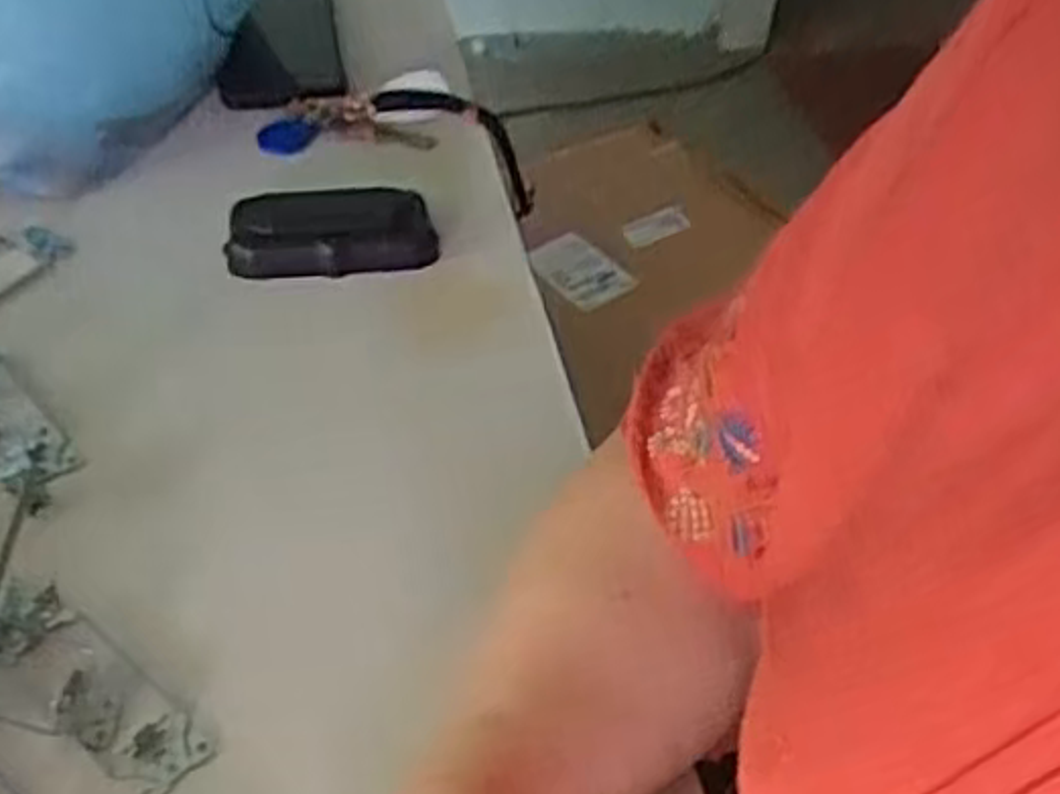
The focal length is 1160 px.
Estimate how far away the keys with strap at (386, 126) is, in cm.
70.9
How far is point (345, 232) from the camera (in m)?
0.60
